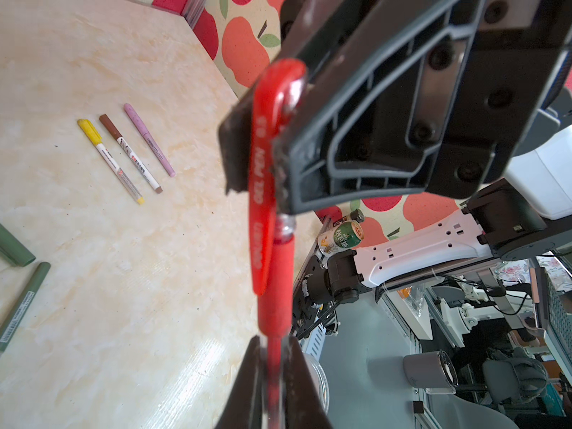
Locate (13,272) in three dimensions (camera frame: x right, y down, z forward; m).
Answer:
(-0.278, 0.055, 0.229)

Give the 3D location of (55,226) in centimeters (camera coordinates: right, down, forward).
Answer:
(-27.3, 1.3, 26.9)

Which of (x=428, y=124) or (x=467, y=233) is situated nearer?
(x=428, y=124)

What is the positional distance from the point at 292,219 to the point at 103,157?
39.8 centimetres

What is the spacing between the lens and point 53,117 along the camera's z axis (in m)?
0.31

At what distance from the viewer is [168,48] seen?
1.819 ft

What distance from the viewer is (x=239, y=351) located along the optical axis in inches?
14.93

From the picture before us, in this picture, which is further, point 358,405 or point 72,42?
point 358,405

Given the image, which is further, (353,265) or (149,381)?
(353,265)

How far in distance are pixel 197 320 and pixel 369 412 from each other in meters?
0.46

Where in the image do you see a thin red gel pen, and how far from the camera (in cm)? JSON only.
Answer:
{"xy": [278, 297], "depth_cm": 6.7}

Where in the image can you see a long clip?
(261, 156)

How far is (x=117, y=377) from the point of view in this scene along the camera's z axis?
10.19 inches

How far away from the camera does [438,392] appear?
71.4 centimetres

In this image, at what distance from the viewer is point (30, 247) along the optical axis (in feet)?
0.81

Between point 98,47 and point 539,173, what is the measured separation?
2.178 ft

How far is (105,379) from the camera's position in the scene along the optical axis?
0.25m

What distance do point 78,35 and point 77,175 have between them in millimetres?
268

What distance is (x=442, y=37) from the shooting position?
0.225 feet
